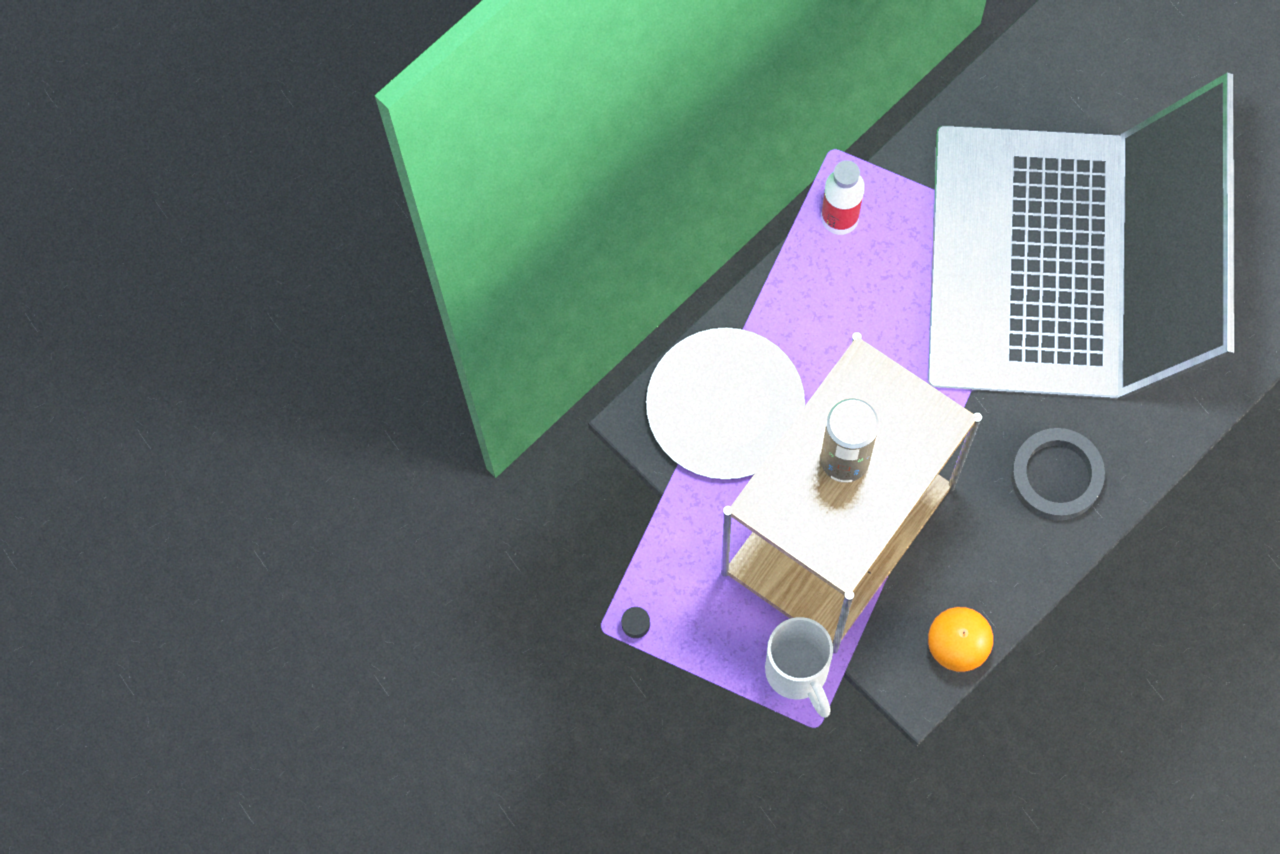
Can you tell me whether the surface at (90,155) or the laptop seen at (1084,253) is closer to the camera? Answer: The laptop seen at (1084,253)
From where the camera stands, is the surface at (828,433) or the surface at (761,373) closer? Answer: The surface at (828,433)
the depth at the plate seen at (723,401) in meters? Answer: 2.86 m
How far does the surface at (756,550) lie from the point of view of this shot in meters? Answer: 2.79 m
How far off is the bottle seen at (842,198) from whoever took this picture in meters? Answer: 2.82 m
